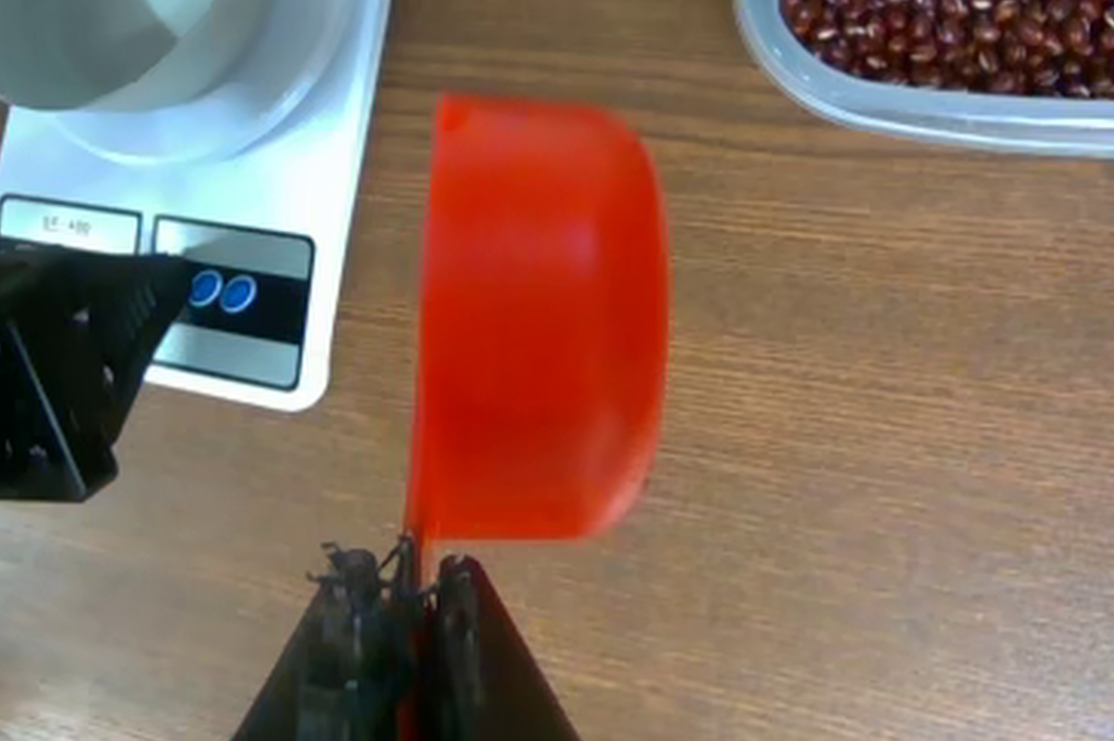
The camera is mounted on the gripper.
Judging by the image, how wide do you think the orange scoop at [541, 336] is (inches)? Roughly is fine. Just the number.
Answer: 1
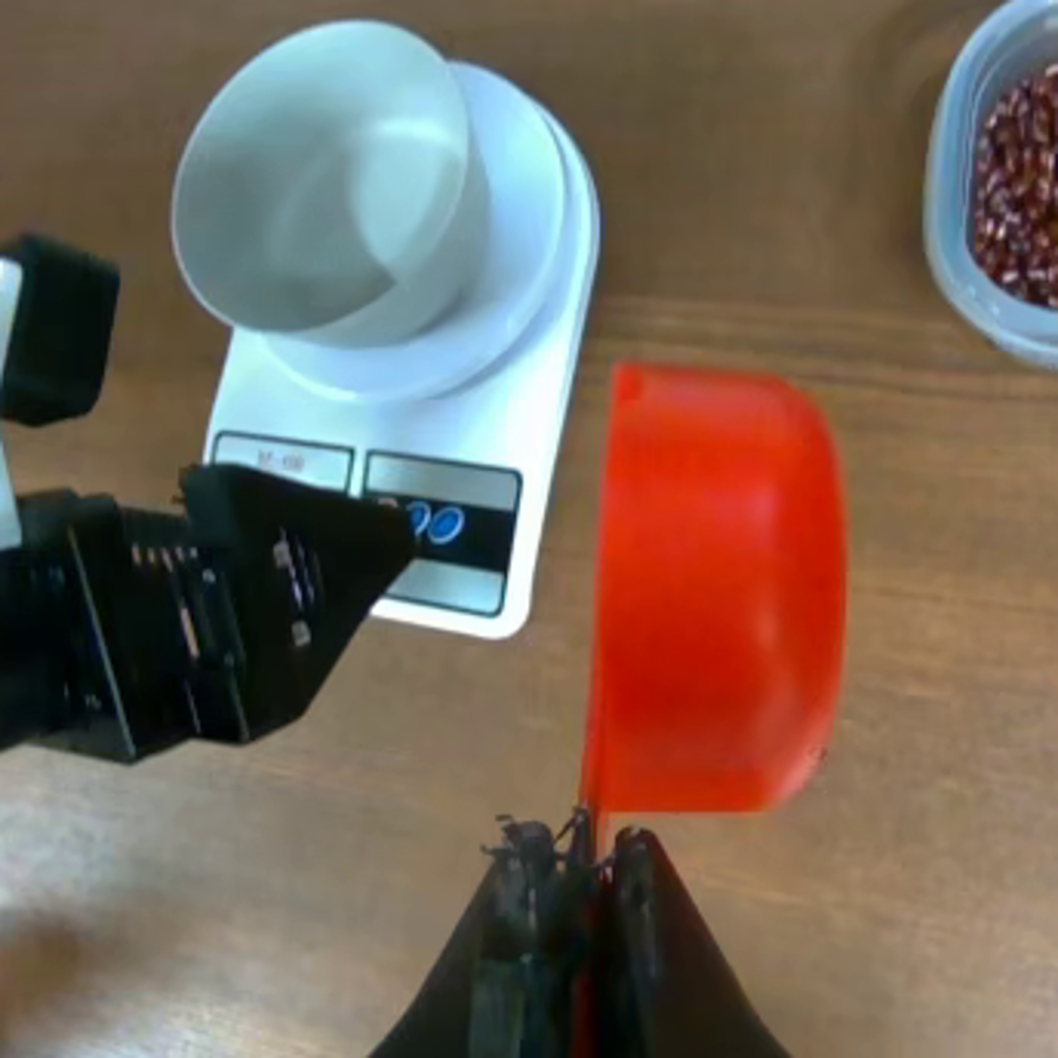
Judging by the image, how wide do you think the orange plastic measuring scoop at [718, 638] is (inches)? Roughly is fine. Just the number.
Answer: 1
